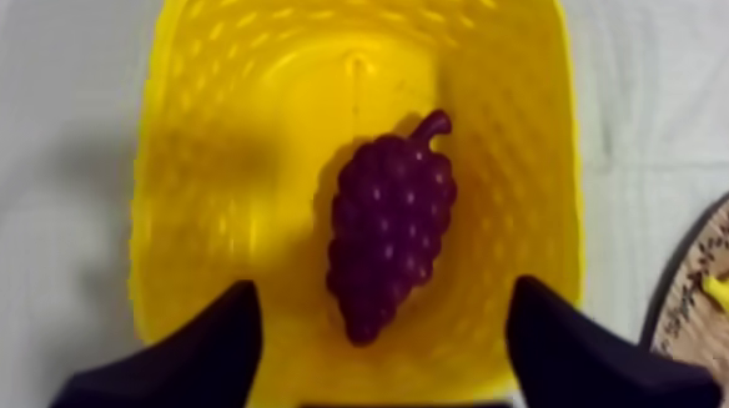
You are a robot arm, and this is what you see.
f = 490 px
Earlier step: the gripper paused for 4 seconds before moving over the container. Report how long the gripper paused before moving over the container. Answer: The gripper paused for 4 seconds.
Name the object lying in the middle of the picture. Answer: A purple toy bunch of grapes
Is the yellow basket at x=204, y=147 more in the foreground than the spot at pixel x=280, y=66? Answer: yes
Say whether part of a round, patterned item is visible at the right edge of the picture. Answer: Yes, part of a round, patterned item is visible at the right edge.
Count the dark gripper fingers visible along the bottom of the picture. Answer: Two
